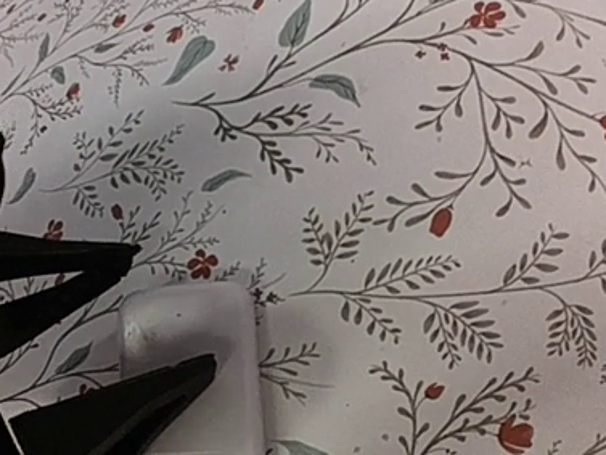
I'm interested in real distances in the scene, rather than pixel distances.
**Question:** What is the direct line distance between the spot at x=410, y=92 and the spot at x=53, y=126?
**Answer:** approx. 21.5 cm

**Question:** In this picture, how far from the camera is the spot at x=294, y=417?
**Answer:** approx. 19.6 cm

**Question:** What is the distance between the camera and the spot at x=547, y=105?
**Answer:** approx. 19.3 cm

**Question:** Find the depth of the spot at x=590, y=110.
**Answer:** approx. 18.6 cm

**Question:** Based on this photo, what's the distance between the spot at x=590, y=110 and the spot at x=547, y=105?
**Answer:** approx. 1.7 cm

**Question:** Which is farther out, the spot at x=31, y=134 or the spot at x=29, y=404?
**Answer:** the spot at x=31, y=134

